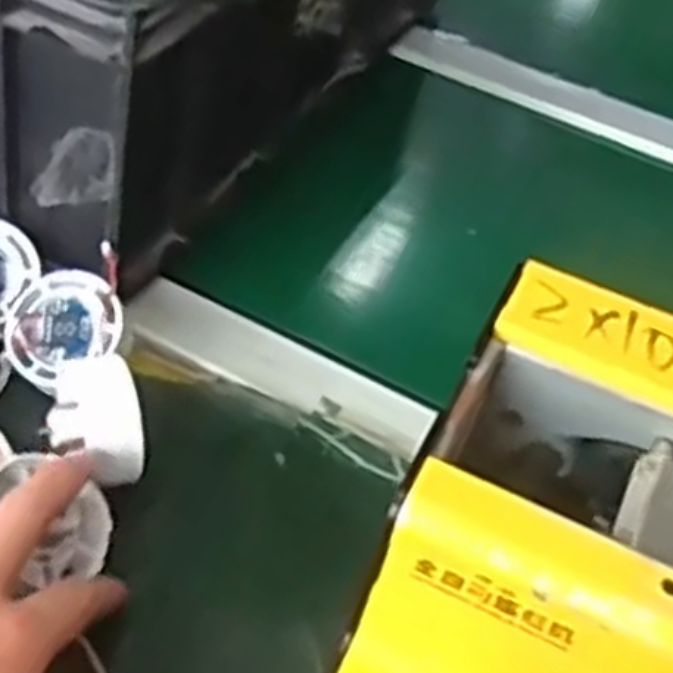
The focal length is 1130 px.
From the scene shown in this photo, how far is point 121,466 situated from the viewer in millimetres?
445

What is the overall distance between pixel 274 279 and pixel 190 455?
0.294m

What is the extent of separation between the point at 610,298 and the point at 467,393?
0.220 feet

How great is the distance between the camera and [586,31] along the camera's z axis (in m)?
1.163

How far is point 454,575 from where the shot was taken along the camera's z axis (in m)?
0.311

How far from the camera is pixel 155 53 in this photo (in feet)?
1.501

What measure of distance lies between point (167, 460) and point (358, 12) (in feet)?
1.198

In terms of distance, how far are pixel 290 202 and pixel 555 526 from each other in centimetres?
46.2

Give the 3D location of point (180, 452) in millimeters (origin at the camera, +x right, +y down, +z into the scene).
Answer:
(-69, 51, 492)

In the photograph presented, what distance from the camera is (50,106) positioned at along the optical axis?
0.482m

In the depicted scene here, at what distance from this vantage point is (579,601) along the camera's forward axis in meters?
0.299

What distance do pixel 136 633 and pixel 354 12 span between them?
0.443m

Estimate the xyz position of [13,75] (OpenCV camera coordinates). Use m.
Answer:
(-0.142, -0.115, 0.480)

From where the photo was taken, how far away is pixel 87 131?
484mm

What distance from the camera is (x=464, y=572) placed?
1.005 feet

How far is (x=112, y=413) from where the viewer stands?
1.471 ft

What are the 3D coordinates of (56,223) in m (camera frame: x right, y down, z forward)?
(-0.134, -0.054, 0.526)
